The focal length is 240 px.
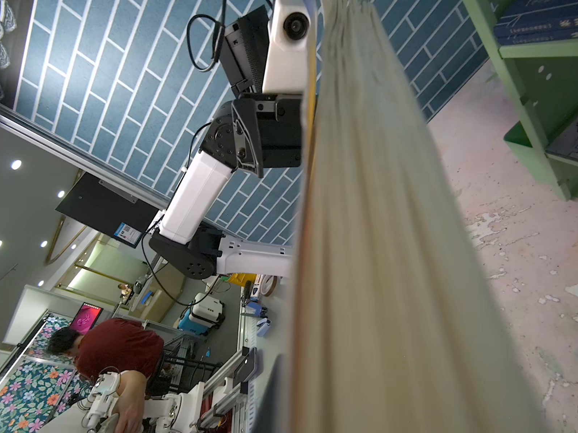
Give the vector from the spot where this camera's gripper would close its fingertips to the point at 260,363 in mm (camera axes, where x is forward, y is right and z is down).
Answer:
(648, -88, 369)

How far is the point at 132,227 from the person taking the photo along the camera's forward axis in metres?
0.819

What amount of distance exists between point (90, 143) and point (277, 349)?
72.2 cm

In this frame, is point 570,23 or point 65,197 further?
point 65,197

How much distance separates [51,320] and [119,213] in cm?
269.1

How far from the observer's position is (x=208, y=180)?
34.8 centimetres

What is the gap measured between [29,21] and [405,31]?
809 mm

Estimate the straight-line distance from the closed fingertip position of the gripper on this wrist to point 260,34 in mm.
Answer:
283

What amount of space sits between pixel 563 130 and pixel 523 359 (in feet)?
0.893

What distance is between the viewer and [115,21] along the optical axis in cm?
54.1

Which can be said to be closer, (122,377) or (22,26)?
(22,26)

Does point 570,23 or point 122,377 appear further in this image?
point 122,377

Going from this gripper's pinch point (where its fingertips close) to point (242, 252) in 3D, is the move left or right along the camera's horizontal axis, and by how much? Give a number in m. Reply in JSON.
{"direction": "left", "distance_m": 0.090}

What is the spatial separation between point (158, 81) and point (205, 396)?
3.034 ft

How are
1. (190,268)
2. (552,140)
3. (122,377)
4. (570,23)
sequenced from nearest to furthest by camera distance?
(570,23), (552,140), (190,268), (122,377)

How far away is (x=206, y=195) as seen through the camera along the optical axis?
36.3 cm

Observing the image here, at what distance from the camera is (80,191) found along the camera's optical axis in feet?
2.448

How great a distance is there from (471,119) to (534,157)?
0.265 metres

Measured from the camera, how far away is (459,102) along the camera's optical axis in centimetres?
59.9

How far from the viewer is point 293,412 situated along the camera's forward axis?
66 mm

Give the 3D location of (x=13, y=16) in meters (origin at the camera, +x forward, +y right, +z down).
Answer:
(0.528, -0.545, -0.372)

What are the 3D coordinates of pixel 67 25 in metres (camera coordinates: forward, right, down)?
(0.540, -0.454, -0.367)

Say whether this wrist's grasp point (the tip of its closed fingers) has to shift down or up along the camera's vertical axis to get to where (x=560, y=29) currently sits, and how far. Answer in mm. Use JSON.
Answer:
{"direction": "up", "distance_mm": 179}

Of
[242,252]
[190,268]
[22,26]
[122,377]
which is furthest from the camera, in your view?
[122,377]

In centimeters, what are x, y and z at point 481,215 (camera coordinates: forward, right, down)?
(43.0, 35.1, -0.2)

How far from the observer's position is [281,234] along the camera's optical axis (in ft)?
2.860

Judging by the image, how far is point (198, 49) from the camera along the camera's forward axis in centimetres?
57.6
